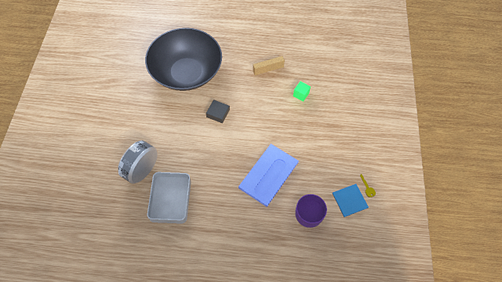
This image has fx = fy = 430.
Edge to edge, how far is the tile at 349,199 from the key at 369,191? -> About 10 mm.
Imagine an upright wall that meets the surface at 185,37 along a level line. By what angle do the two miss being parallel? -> About 33 degrees.
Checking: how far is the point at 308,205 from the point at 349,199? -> About 86 mm.
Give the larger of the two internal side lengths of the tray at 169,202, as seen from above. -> About 96 mm.
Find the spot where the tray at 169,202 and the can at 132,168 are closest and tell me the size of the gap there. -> About 17 mm.
